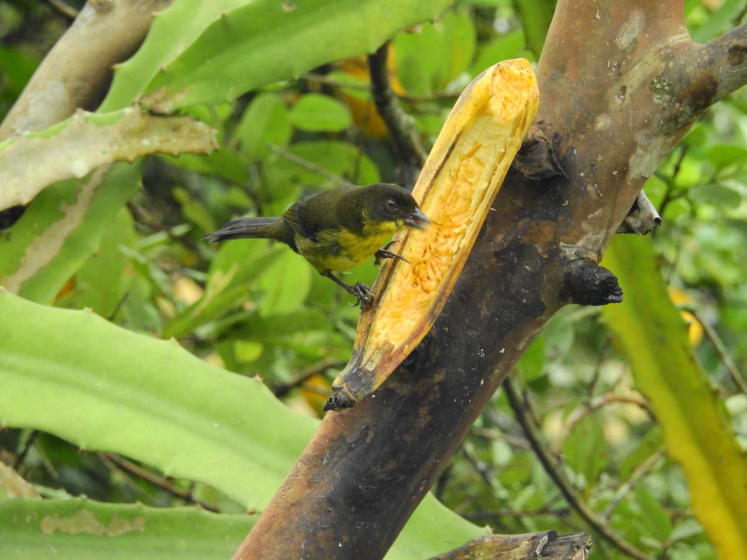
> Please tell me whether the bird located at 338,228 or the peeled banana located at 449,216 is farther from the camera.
bird
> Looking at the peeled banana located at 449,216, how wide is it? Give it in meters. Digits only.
0.037
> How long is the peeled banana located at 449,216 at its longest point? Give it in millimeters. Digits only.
192
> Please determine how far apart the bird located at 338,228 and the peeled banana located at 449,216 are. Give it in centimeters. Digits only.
22.0
